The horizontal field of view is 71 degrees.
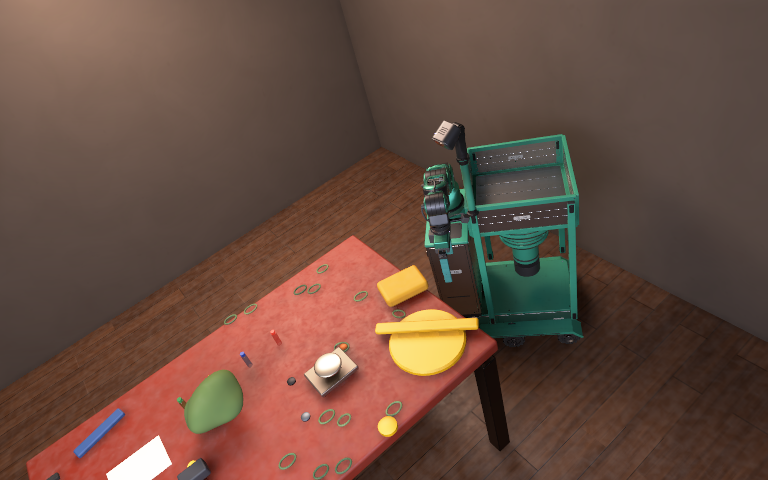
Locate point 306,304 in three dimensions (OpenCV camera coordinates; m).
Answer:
(-0.355, 0.295, 2.445)

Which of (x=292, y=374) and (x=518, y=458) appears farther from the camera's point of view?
(x=518, y=458)

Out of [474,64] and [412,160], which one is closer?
[474,64]

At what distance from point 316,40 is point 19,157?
6.761 feet

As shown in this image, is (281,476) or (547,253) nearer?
(281,476)

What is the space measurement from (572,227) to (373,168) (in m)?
2.465

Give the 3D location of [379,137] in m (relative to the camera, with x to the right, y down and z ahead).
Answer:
(-0.039, -0.891, 4.643)

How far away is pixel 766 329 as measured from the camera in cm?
254.4

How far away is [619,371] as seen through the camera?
2.652m

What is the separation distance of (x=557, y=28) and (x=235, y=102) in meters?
2.224

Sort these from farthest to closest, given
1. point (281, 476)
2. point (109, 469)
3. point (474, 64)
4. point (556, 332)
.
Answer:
point (474, 64) > point (556, 332) > point (109, 469) > point (281, 476)

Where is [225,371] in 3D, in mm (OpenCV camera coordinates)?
(-599, 497, 2019)

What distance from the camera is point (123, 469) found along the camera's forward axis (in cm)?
202.9

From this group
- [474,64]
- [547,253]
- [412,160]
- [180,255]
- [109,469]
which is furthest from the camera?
[412,160]

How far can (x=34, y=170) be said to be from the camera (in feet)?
10.399

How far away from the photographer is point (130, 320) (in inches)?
150.04

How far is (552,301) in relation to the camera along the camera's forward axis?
2.783 m

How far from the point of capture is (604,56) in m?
2.396

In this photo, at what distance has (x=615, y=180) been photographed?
276.5cm

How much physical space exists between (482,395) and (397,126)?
2585 mm

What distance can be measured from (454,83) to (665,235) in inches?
60.18

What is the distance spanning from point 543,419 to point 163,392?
174.0 centimetres

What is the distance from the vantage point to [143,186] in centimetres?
360.0
